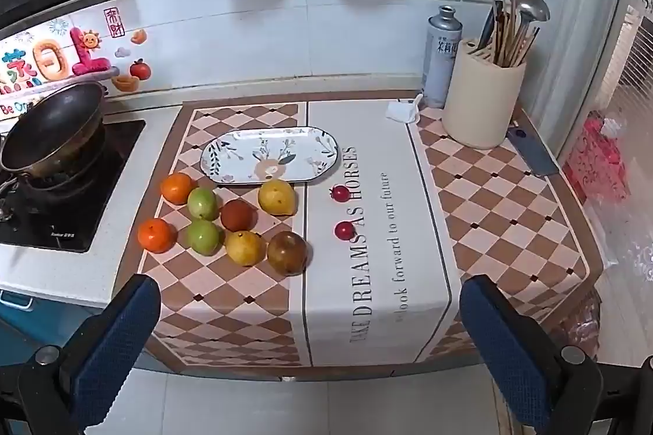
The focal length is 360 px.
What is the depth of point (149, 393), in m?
1.058
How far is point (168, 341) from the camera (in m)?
0.597
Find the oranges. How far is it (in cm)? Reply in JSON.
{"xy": [156, 234], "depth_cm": 57.5}
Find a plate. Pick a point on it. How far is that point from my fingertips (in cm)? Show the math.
Where the fingertips would meet: pixel (312, 273), depth ≈ 12.9 cm
Plate: pixel (307, 143), depth ≈ 75.2 cm
Forward = object depth - fingertip depth = 75.2 - 12.9 = 62.3 cm
Right of the fingertips ≈ -0.6 cm
Down from the fingertips ≈ -10.1 cm
Distance = √(forward² + right² + down²) = √(62.3² + (-0.6)² + (-10.1)²) = 63.1 cm
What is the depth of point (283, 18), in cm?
75.9
